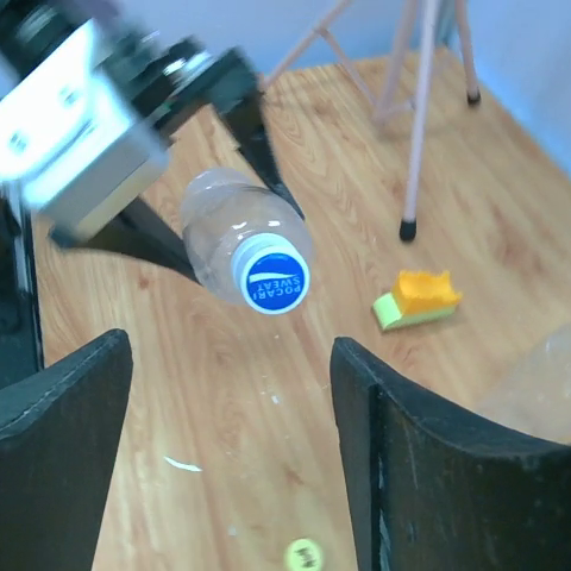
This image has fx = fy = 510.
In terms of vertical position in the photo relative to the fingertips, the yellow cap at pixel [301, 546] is further down.
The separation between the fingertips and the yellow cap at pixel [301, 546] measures 341 mm.
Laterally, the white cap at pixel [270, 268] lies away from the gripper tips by 14 mm to the right.
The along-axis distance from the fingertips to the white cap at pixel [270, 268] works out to 54 mm.
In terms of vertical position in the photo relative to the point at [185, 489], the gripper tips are further up.
